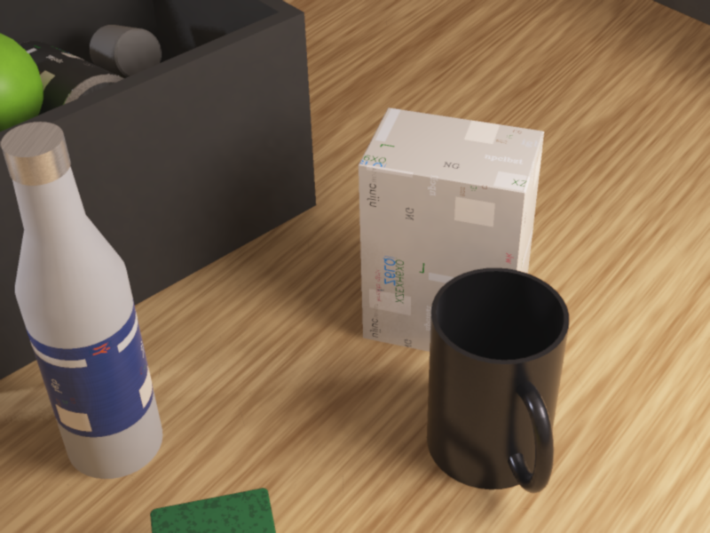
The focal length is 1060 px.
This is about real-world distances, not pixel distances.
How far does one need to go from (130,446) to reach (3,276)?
13.9 cm

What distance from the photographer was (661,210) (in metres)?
0.83

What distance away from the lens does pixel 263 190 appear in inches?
31.21

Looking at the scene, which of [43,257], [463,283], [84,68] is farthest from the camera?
[84,68]

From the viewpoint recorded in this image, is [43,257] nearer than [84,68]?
Yes

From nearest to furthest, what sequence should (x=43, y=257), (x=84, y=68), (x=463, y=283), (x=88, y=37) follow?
1. (x=43, y=257)
2. (x=463, y=283)
3. (x=84, y=68)
4. (x=88, y=37)

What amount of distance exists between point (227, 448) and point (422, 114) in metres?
0.24

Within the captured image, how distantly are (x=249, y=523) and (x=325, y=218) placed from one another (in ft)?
1.03

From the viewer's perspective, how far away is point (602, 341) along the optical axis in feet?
2.38

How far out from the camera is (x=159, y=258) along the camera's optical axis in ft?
2.48

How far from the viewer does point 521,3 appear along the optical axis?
1084 mm

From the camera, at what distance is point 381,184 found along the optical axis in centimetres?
63.7

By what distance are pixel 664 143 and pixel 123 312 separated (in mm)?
517

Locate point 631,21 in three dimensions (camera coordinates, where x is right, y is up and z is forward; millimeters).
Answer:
(275, 243, 1050)

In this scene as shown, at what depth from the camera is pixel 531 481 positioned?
1.915 ft

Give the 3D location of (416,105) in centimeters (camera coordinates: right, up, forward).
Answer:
(5.5, 14.4, 94.8)

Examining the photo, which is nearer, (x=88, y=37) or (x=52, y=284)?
(x=52, y=284)

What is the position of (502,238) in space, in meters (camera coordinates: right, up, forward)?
(0.089, 0.017, 0.636)

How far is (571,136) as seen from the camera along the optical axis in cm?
90.6

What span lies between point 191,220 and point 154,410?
0.535 ft

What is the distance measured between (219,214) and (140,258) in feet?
0.23

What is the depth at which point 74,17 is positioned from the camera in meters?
0.83

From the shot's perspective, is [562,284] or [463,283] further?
[562,284]
